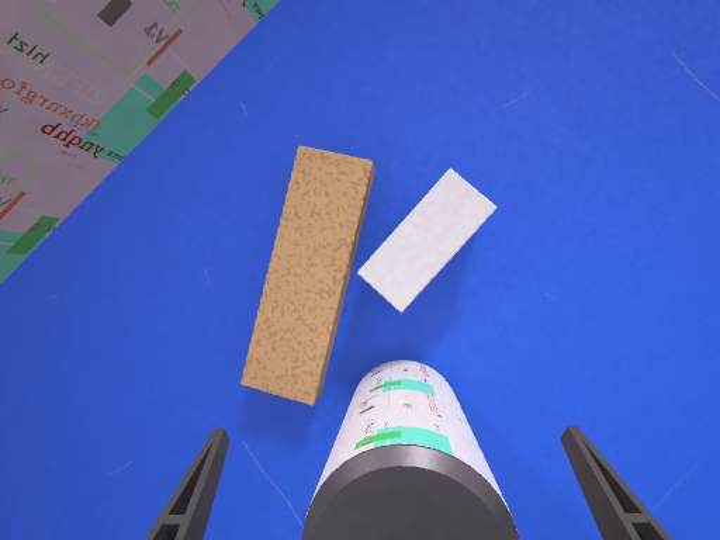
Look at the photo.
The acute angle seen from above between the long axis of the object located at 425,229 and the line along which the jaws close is 48 deg.
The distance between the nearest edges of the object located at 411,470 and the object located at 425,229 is 0.032 m.
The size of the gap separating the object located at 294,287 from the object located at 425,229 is 0.009 m.
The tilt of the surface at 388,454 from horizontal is 46 deg.
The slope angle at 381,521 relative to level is 0 deg.
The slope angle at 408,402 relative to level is 90 deg.
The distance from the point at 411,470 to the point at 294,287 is 0.130 m.
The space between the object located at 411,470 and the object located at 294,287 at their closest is 0.021 m.
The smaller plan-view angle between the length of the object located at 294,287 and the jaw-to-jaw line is 76 deg.
